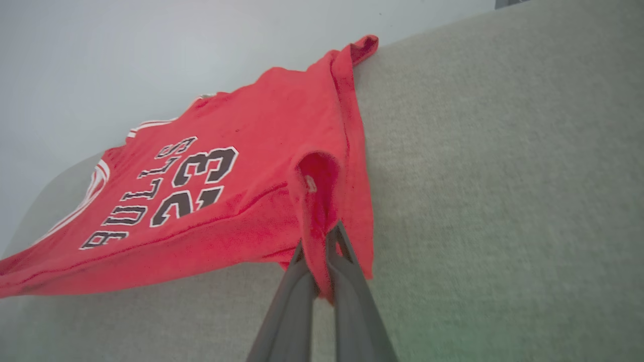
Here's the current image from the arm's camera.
**Question:** Given 20 cm, is the spot at (185, 20) nearer the camera than that?
**Answer:** no

**Question:** Given 40 cm, is the spot at (289, 136) nearer the camera than that?
**Answer:** yes

**Question:** Given 7 cm, is the spot at (481, 283) nearer the camera than that?
**Answer:** no

**Question:** Given 7 cm, is the spot at (509, 267) nearer the camera than that?
**Answer:** no

**Question:** Given 40 cm, is the spot at (79, 124) nearer the camera than that?
**Answer:** no

**Question:** Given 8 cm, is the spot at (439, 160) nearer the camera than that?
**Answer:** no

**Question:** Distance, the spot at (185, 20) to the spot at (481, 283)?
**Answer:** about 52.0 cm

